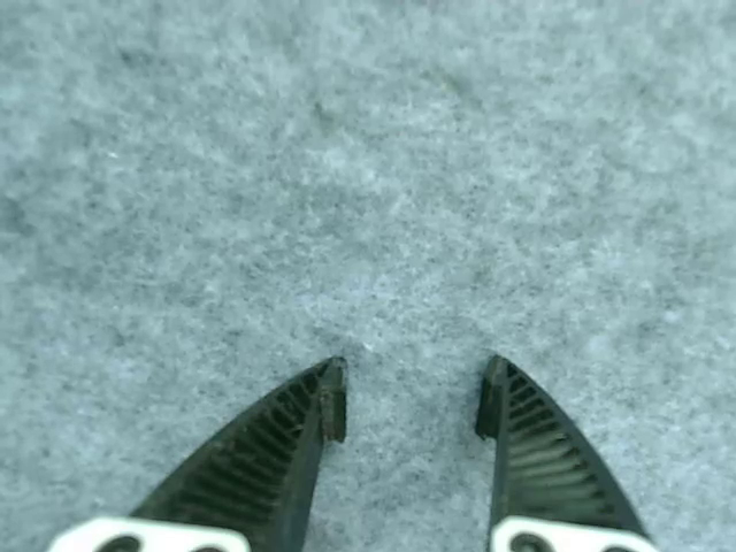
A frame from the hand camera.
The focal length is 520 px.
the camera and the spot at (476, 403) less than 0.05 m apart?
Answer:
No
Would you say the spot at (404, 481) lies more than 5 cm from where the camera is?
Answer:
Yes
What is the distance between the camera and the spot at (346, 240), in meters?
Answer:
Around 0.115 m
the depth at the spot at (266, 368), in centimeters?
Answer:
Around 11.6 cm
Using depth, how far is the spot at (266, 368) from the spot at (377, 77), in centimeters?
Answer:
Around 6.8 cm
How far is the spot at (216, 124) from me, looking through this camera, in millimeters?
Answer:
Around 109 mm
